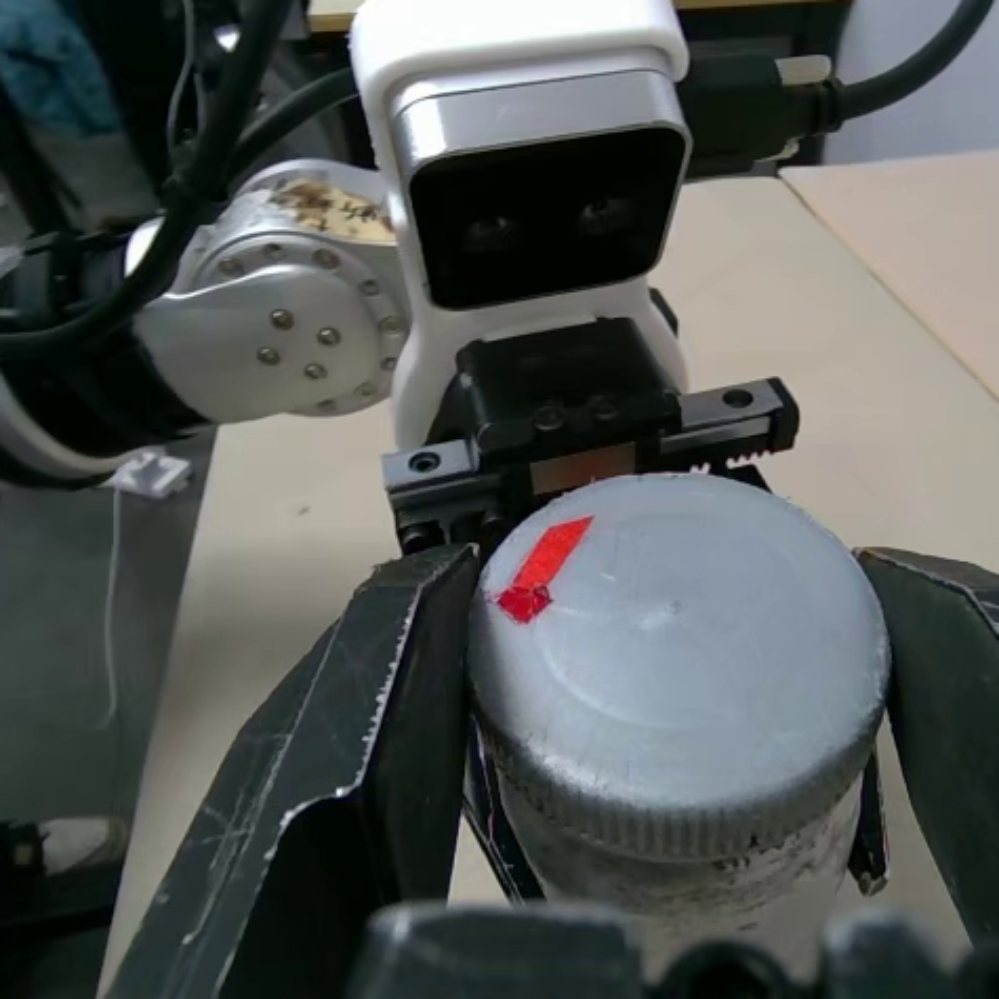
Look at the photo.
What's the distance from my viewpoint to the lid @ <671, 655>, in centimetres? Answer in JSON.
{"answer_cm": 8.7}
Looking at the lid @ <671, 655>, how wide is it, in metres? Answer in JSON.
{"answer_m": 0.044}
